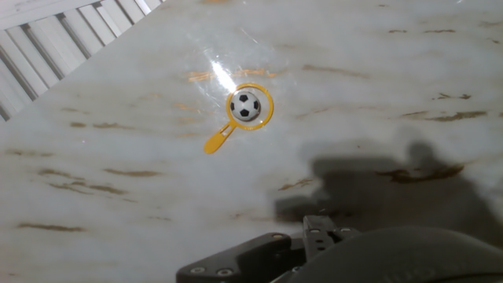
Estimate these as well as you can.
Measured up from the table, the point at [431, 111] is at 0 cm.
